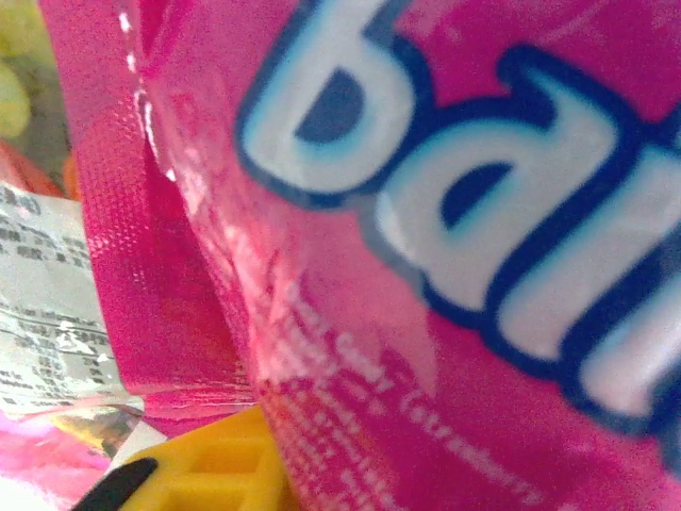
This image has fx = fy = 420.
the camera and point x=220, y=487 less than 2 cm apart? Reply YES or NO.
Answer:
NO
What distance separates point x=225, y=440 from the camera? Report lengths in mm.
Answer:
70 mm
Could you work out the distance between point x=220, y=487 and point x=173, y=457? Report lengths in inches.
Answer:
0.4 in
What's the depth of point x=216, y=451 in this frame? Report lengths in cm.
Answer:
7.0 cm
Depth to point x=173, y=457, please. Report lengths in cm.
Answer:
6.4 cm
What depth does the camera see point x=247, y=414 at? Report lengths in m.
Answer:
0.080 m
